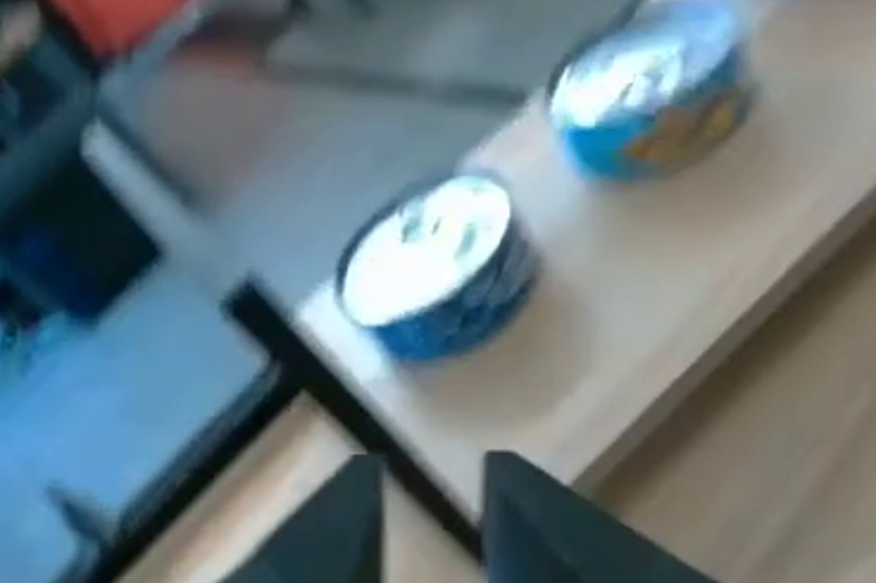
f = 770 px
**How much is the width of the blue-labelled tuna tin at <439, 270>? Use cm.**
7.8 cm.

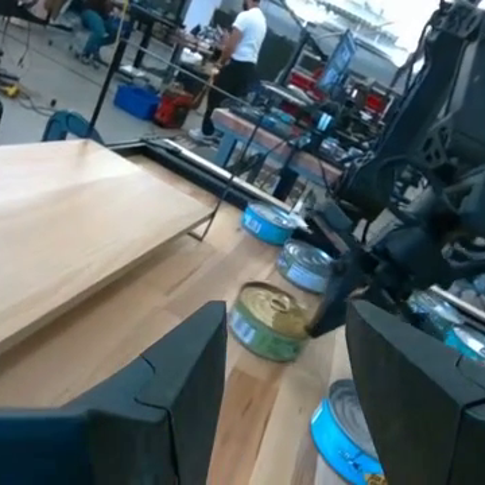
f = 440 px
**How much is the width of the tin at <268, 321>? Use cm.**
7.7 cm.

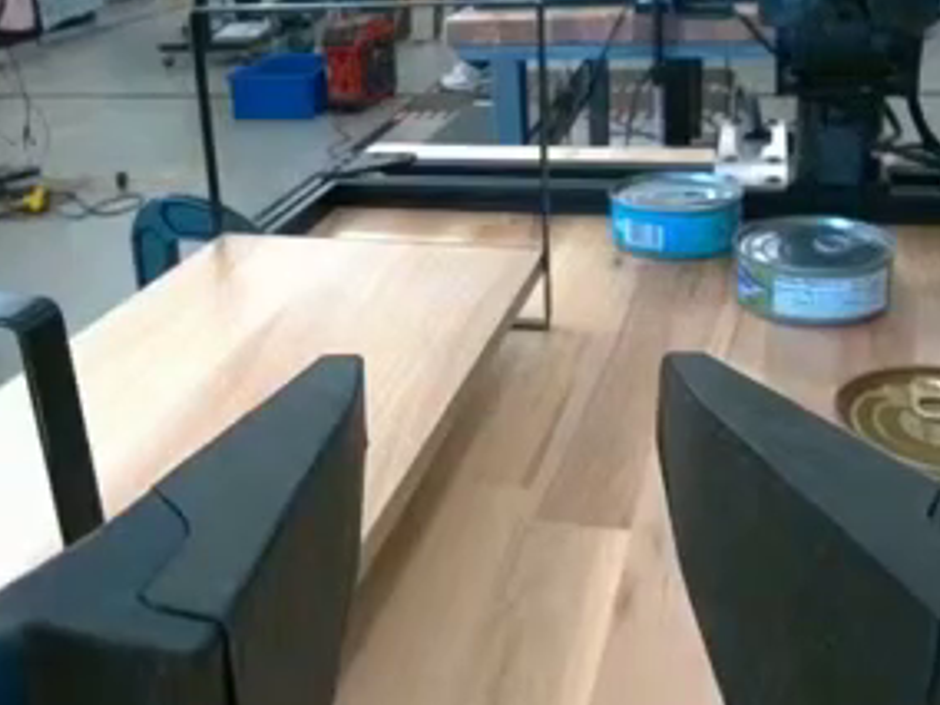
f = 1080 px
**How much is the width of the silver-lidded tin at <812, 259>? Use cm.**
7.6 cm.

